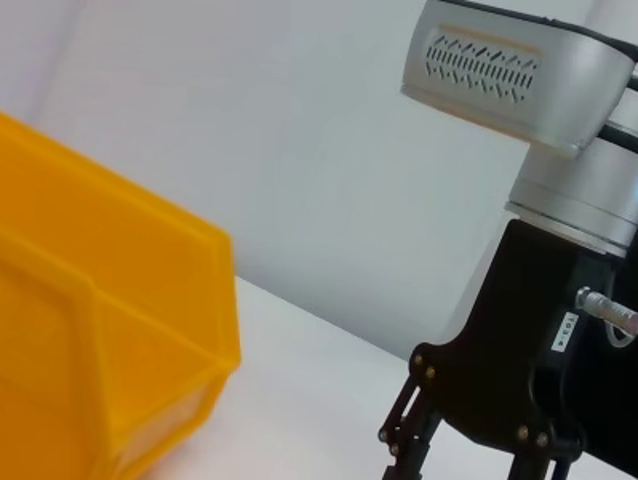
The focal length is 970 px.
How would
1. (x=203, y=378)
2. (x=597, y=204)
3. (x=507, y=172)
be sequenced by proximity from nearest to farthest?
1. (x=597, y=204)
2. (x=203, y=378)
3. (x=507, y=172)

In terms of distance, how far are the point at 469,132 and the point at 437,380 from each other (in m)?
0.436

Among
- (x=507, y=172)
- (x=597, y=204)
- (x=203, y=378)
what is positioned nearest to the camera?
(x=597, y=204)

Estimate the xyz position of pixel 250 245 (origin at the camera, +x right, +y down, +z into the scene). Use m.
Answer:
(-0.061, 0.005, 0.868)

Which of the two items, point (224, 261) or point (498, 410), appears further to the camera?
point (224, 261)

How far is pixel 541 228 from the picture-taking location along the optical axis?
391mm

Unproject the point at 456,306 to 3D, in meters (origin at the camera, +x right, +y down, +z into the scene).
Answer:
(0.123, 0.060, 0.865)

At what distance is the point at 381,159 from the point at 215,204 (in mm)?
152

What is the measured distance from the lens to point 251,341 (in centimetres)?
72.3

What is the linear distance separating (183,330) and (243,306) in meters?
0.264

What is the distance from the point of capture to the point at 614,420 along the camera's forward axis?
115.4 cm

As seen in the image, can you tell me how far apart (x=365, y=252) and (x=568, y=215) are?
0.479 metres

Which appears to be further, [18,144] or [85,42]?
[85,42]

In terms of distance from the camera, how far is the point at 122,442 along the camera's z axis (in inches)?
16.25

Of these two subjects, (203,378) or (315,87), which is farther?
(315,87)

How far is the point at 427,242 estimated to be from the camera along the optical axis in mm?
850

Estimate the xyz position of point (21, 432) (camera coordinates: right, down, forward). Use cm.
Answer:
(-12.2, 7.9, 41.5)

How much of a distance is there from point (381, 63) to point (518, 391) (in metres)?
0.476

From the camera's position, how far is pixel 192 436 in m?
0.563

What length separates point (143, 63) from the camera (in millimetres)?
841

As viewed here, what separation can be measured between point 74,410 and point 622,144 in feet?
0.799

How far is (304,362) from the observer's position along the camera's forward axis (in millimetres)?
730

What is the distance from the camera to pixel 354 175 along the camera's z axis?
2.765 ft
